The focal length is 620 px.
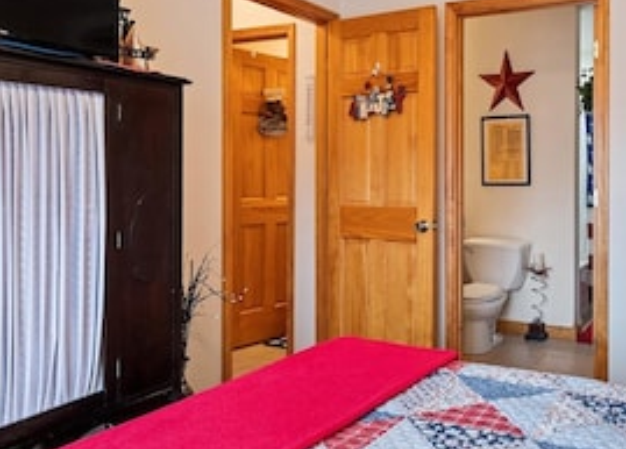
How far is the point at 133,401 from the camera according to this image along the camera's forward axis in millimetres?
2387

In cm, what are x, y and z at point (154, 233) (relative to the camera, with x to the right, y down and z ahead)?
(-51, 2, 241)

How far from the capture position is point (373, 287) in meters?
3.72

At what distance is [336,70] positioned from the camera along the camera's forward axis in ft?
12.6

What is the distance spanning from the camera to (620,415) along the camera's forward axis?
4.33 ft

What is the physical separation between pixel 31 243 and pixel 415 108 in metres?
2.08

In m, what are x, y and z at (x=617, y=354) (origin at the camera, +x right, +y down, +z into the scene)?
(1.52, 0.66, 2.88)

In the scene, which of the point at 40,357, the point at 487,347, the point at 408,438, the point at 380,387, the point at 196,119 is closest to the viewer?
the point at 408,438

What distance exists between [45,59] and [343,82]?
2.01 m

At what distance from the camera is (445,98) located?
3453mm

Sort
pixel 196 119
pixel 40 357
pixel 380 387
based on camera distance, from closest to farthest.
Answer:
1. pixel 380 387
2. pixel 40 357
3. pixel 196 119

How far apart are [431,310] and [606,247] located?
3.39 ft

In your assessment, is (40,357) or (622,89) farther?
(622,89)

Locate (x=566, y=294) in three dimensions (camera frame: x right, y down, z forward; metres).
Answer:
(1.89, 0.53, 4.38)

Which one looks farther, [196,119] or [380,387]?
[196,119]

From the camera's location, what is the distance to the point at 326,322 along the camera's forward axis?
3.91 metres

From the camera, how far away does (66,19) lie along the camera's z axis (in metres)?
2.33

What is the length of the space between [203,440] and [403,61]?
264cm

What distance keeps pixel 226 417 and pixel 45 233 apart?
3.02ft

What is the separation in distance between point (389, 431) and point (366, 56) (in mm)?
2731

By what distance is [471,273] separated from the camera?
4624 mm

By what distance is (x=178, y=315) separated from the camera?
251 cm
